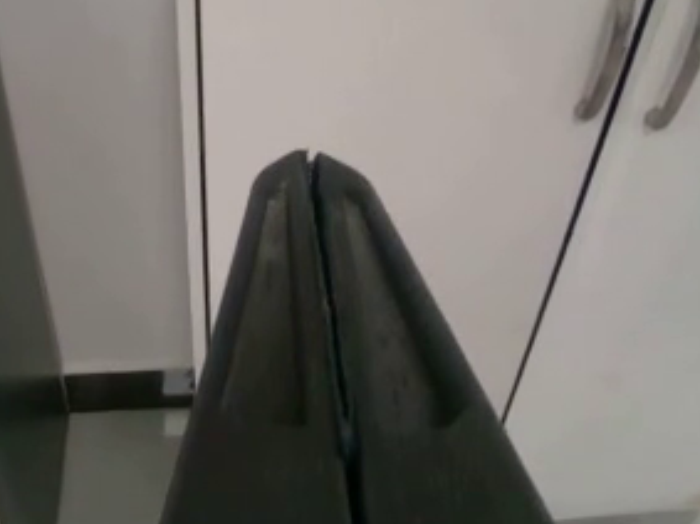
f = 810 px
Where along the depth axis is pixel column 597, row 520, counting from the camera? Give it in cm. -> 78.1cm
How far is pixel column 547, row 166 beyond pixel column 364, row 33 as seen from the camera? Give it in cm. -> 8.1cm
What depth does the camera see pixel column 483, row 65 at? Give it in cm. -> 41.2cm
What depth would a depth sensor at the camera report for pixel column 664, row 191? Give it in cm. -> 49.6cm
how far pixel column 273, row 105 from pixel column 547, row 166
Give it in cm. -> 16.2cm
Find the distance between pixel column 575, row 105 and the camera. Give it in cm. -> 44.0cm
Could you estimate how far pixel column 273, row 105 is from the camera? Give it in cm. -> 40.3cm
